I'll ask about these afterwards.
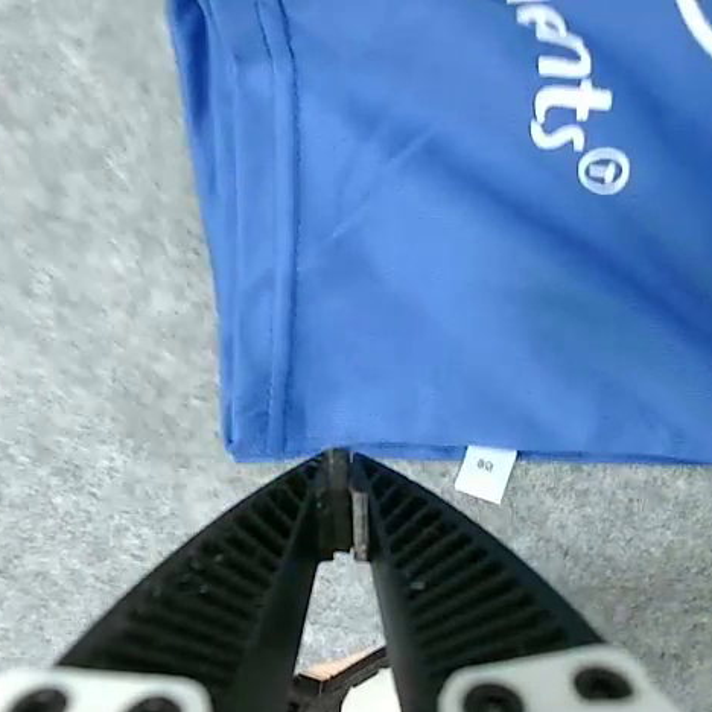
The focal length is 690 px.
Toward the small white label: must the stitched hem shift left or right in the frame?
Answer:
right
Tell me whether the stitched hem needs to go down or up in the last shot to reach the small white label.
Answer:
down
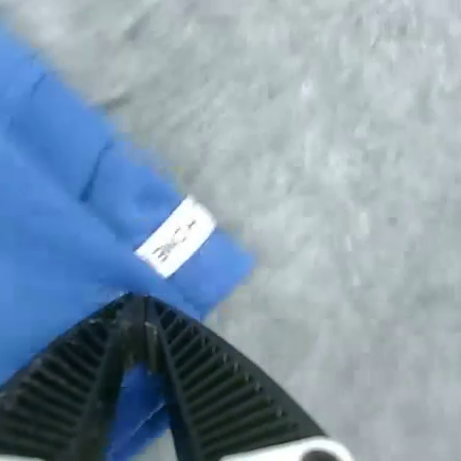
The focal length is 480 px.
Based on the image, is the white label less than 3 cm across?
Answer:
yes
